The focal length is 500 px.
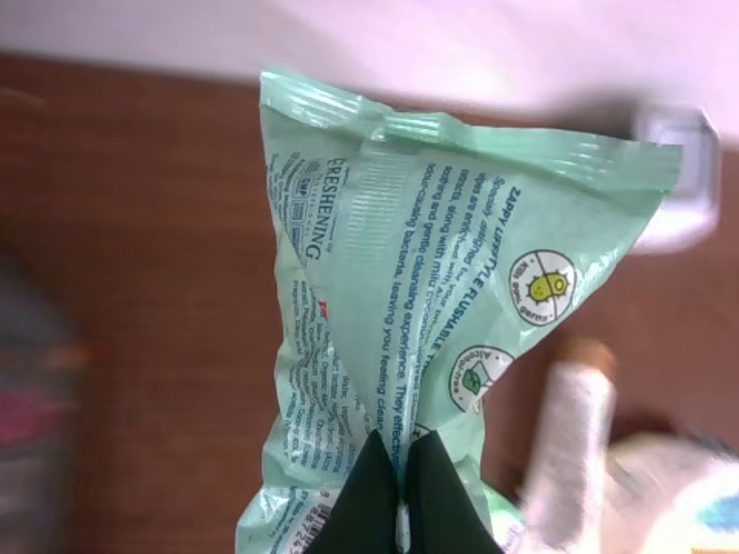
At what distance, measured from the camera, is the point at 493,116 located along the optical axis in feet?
1.703

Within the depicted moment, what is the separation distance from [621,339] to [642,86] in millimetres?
256

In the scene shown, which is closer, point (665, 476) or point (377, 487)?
point (377, 487)

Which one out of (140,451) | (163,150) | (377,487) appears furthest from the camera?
(163,150)

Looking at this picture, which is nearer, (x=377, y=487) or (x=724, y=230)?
(x=377, y=487)

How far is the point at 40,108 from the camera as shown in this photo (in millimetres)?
445

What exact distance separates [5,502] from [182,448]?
0.391 ft

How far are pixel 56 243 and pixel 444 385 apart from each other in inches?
16.69

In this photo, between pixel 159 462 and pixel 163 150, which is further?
pixel 163 150

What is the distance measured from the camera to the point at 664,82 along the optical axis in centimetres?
47.5

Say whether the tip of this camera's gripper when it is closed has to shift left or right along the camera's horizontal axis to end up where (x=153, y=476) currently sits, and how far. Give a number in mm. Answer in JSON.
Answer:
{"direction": "left", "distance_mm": 171}

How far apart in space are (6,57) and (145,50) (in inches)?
4.50

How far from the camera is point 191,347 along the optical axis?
0.420 metres

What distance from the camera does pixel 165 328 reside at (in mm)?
420

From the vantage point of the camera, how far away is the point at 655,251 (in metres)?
0.514

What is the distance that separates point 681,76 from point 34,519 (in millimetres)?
666

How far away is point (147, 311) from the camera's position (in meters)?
0.421

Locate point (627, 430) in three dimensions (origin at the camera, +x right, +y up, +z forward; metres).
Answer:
(0.250, -0.149, 0.464)

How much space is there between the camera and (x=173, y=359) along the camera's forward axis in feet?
1.364

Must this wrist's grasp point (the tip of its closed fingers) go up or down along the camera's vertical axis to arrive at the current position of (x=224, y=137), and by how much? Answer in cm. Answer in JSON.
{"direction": "up", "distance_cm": 16.1}

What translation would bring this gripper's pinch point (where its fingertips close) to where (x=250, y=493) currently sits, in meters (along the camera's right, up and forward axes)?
(-0.100, -0.137, 0.306)

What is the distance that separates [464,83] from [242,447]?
39.0 cm

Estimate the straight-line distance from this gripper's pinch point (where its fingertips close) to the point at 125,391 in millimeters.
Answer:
371

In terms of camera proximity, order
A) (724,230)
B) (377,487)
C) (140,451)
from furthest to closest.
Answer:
(724,230) → (140,451) → (377,487)

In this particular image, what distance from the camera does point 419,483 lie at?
74 millimetres

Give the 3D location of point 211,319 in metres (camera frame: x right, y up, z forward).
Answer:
(-0.130, -0.035, 0.427)

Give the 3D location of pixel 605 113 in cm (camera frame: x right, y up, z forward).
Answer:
(26.1, 18.1, 53.0)
